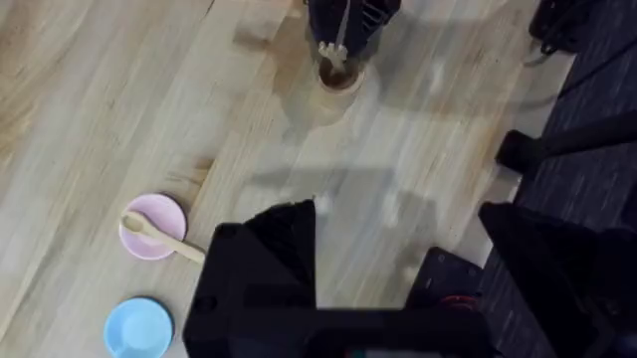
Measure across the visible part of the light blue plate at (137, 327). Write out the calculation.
Physical size ≈ 7.9 cm
Edge pixels: (105, 327), (172, 327)
Size in the image = 172 - 105 = 67 px
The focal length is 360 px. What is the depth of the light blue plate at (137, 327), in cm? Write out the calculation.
Distance = focal length × physical size / size in the image = 360 × 7.9 / 67 = 42.4 cm
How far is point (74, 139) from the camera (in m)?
0.45
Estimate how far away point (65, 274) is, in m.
0.44
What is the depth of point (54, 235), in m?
0.44
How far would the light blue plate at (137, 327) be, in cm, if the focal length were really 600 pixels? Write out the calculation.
Distance = focal length × physical size / size in the image = 600 × 7.9 / 67 = 70.7 cm
